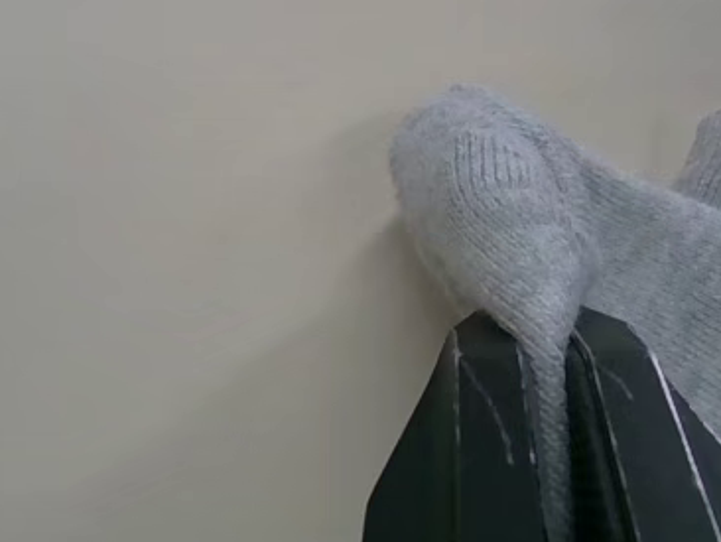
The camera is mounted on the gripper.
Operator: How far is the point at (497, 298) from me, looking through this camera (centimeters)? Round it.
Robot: 8 centimeters
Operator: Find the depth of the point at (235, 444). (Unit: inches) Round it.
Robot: 4 inches
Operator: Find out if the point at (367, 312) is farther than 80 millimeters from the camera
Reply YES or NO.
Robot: YES
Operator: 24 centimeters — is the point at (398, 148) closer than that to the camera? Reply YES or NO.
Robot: YES
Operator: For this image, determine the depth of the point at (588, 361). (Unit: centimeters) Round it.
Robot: 7 centimeters
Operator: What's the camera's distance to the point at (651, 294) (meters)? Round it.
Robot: 0.10 meters
